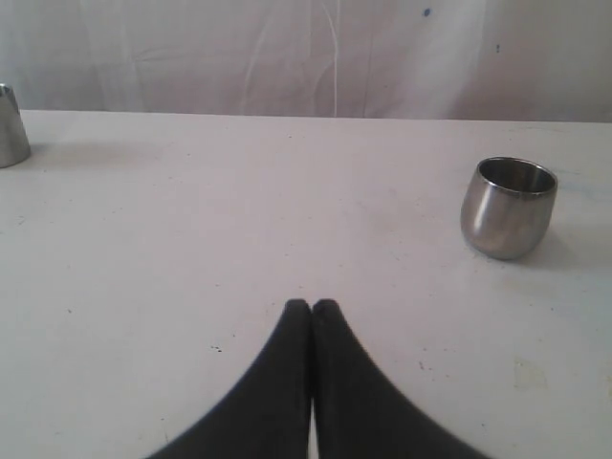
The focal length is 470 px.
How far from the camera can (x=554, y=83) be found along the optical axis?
2.464ft

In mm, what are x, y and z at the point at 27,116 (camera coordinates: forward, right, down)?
(705, -411, -137)

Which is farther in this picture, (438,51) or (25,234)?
(438,51)

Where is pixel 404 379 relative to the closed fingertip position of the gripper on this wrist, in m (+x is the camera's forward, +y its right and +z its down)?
(0.191, 0.064, 0.080)

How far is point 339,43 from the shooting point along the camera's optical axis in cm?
73.8

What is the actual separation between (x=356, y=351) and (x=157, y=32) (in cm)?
74.3

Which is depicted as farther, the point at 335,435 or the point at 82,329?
the point at 82,329

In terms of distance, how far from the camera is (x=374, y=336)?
1.124ft

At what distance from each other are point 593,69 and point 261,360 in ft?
2.720

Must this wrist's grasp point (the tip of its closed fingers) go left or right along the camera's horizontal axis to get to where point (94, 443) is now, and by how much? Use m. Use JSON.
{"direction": "left", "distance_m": 0.120}

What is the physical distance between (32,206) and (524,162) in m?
0.485

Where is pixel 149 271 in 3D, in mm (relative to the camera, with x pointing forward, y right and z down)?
(399, -131, 53)

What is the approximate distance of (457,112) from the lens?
0.783 m

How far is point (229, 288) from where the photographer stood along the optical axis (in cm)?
38.3

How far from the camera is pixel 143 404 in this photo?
0.289 m

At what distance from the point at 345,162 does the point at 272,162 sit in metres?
0.094

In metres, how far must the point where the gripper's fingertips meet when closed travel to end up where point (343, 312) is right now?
0.250

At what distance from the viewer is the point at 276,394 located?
0.075 metres

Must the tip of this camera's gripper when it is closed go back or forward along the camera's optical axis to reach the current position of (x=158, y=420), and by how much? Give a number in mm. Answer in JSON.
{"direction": "forward", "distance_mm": 161}

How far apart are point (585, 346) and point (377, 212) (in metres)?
0.220

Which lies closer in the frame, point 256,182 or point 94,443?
point 94,443

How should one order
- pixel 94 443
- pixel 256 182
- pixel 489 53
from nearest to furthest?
pixel 94 443
pixel 256 182
pixel 489 53

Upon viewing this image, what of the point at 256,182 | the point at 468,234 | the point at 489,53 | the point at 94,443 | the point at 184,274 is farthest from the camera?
the point at 489,53

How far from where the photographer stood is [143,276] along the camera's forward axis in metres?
0.393

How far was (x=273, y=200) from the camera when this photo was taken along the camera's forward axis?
1.676 feet

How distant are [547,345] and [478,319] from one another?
0.158 ft

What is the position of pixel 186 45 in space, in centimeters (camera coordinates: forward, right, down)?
(73.9, -18.3, -25.4)
